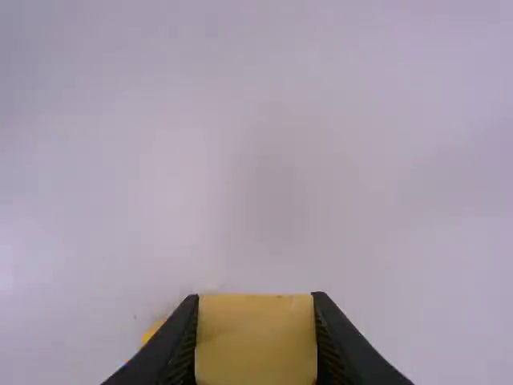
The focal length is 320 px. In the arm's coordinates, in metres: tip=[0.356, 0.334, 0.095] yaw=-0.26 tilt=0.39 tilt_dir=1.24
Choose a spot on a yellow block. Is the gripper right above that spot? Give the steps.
Yellow block: at (255, 340)
Going straight down, the gripper lands at: (259, 311)
Gap right in the image ≈ -0.001 m
Gap up in the image ≈ -0.002 m
Image right, in the arm's axes = (cos(yaw), sin(yaw)) = (cos(-0.26), sin(-0.26)) = (0.966, -0.257)
Image up, in the arm's axes = (-sin(yaw), cos(yaw)) = (0.257, 0.966)
Move = gap right × image right + gap up × image up = -0.001 × (0.966, -0.257) + (-0.002) × (0.257, 0.966) = (-0.001, -0.002) m
New position = tip + move = (0.356, 0.334) + (-0.001, -0.002) = (0.355, 0.332) m
Length of the move = √((-0.001)² + (-0.002)²) = 0.002 m
Lined up (within 0.02 m)? 0.002 < 0.02, so yes
